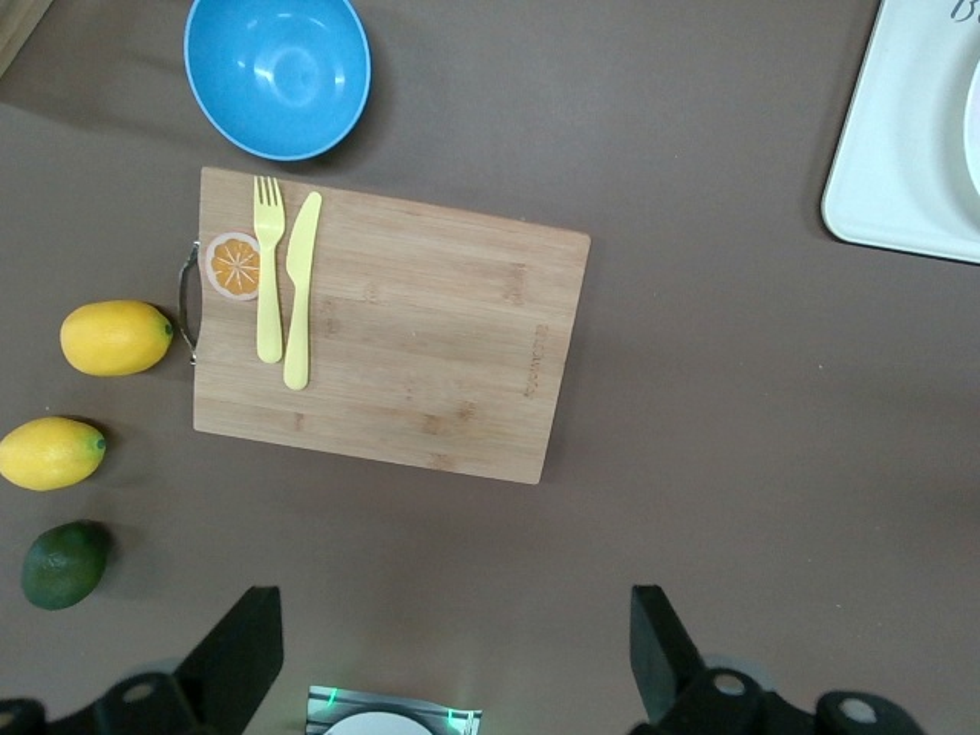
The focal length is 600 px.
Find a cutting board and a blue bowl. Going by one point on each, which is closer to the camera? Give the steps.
Cutting board: pixel (444, 307), depth ≈ 51.8 cm
Blue bowl: pixel (277, 68), depth ≈ 47.0 cm
Comparison: 47.0 < 51.8
Closer: blue bowl
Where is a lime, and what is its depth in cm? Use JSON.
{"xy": [66, 559], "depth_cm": 54.6}
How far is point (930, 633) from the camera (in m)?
0.630
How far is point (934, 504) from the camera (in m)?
0.587
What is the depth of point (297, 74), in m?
0.472
